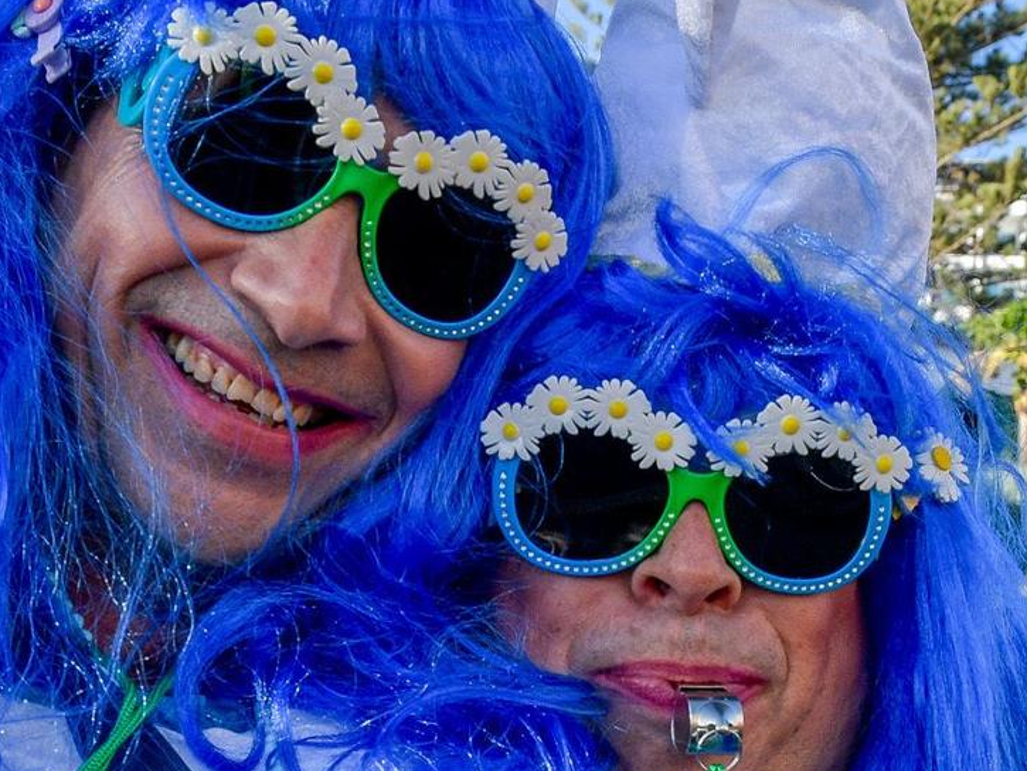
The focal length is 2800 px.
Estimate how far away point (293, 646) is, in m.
0.84
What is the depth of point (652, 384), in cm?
92.2
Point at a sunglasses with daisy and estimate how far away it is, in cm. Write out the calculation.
Position in the image: (742, 485)
Edges: (493, 468), (958, 496)
Span in pixels = sqrt((958 - 493)**2 + (496 - 468)**2) = 466 px
Real span ~ 15.2 cm
Depth = focal length * real span / span in pixels = 2800 * 15.2 / 466 = 91.3 cm
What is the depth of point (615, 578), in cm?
91.6
